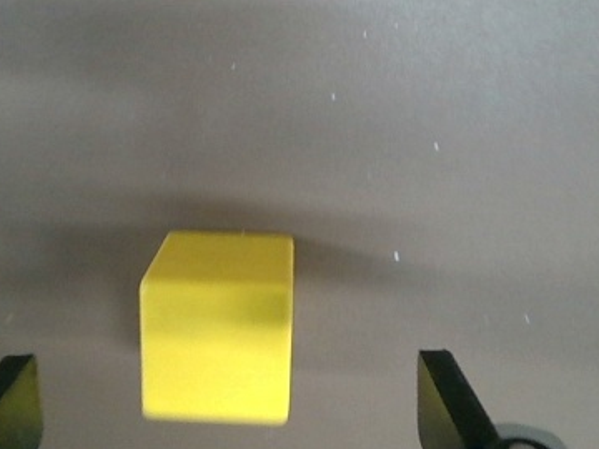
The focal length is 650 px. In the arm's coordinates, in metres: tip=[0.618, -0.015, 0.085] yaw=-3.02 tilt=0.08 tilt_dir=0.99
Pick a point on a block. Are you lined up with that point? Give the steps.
Block: at (218, 290)
Spot straight below the gripper: (244, 297)
Offset right in the image ≈ -0.008 m
Offset up in the image ≈ 0.003 m
Image right, in the arm's axes = (cos(yaw), sin(yaw)) = (cos(-3.02), sin(-3.02)) = (-0.993, -0.121)
Image up, in the arm's axes = (-sin(yaw), cos(yaw)) = (0.121, -0.993)
Move = offset right × image right + offset up × image up = -0.008 × (-0.993, -0.121) + 0.003 × (0.121, -0.993) = (0.008, -0.002) m
New position = tip + move = (0.618, -0.015) + (0.008, -0.002) = (0.626, -0.017) m
Distance to move = √(0.008² + (-0.002)²) = 0.008 m
Lined up (within 0.02 m)? 0.008 < 0.02, so yes
